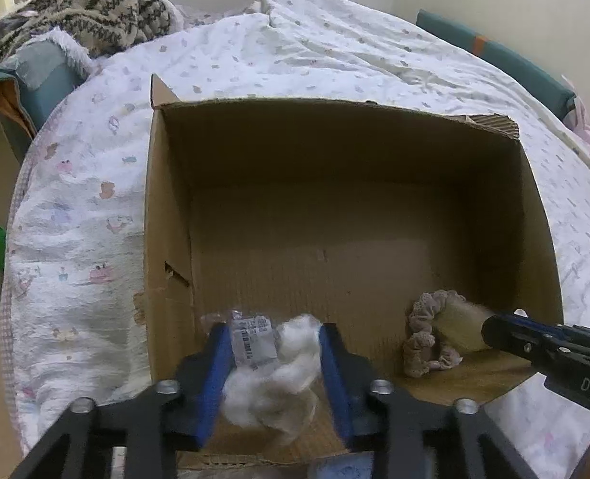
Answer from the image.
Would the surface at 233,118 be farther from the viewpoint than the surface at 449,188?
No.
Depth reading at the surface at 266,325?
0.187 metres.
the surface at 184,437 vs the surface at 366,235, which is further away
The surface at 366,235.
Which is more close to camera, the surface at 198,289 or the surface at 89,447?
The surface at 89,447.
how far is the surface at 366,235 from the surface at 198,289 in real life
0.146 metres.
